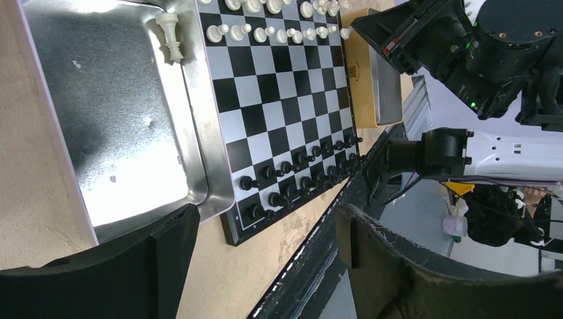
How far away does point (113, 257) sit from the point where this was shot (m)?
0.076 metres
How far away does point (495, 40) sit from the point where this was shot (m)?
0.222 metres
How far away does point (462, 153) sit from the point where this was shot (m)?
0.474 metres
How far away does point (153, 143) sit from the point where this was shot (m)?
0.255 metres
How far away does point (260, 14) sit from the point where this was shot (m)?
0.325 metres
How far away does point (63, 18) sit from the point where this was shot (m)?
0.206 metres
